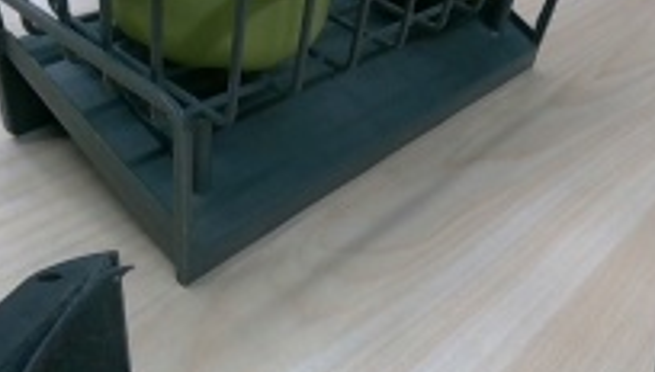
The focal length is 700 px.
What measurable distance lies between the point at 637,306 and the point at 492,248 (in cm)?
5.2

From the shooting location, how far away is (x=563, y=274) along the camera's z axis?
239 millimetres

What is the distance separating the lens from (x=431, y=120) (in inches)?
11.38

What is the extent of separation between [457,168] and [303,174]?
7.4cm

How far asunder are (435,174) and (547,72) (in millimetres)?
122

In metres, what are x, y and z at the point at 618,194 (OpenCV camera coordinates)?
(0.119, 0.004, 0.282)

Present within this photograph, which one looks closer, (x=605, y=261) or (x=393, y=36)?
(x=605, y=261)

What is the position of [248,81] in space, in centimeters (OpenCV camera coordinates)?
(-2.4, -3.2, 21.7)

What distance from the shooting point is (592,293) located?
0.23 metres

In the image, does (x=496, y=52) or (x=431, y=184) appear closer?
(x=431, y=184)

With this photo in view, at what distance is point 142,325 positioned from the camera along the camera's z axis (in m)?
0.20

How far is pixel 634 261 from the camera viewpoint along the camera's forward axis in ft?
0.82

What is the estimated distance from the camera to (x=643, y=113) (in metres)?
0.34

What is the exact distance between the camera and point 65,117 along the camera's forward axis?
0.712 ft

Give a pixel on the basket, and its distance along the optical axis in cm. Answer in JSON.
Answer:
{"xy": [303, 168], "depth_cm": 23.7}

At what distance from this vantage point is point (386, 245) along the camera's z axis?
23.7 cm

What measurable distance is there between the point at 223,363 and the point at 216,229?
0.135ft

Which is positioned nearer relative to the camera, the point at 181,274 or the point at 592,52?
the point at 181,274
